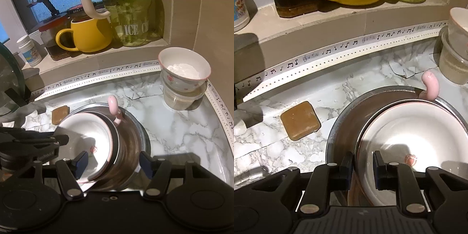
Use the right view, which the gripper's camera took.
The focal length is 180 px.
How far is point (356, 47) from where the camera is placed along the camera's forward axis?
0.266 metres

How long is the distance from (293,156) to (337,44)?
0.169 metres

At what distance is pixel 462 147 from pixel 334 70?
20.8cm

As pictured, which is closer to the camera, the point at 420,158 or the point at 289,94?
the point at 420,158

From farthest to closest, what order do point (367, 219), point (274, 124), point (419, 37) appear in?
point (419, 37) → point (274, 124) → point (367, 219)

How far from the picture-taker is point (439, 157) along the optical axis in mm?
159

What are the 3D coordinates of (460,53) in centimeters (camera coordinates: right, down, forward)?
(18.2, -10.5, 25.0)

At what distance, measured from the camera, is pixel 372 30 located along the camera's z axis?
0.255 m

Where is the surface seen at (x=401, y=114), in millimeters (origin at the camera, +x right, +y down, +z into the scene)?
(44, -2, 156)

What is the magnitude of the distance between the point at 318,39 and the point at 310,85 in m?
0.074

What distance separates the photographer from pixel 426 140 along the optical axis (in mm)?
164

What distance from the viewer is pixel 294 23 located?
0.656ft

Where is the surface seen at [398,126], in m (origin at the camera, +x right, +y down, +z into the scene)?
(0.043, 0.009, 0.161)

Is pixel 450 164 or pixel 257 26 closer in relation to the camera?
pixel 450 164

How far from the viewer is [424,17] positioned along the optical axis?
10.76 inches

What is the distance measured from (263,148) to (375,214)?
0.229 meters

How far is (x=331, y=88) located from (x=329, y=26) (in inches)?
4.14

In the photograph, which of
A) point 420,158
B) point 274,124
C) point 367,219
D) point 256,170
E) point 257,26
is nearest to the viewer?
point 367,219

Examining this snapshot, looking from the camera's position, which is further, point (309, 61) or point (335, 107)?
point (335, 107)

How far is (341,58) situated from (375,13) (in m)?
0.084

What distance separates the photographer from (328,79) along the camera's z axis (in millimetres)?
281

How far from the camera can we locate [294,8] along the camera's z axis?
196 millimetres

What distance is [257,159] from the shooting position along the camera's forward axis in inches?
9.17
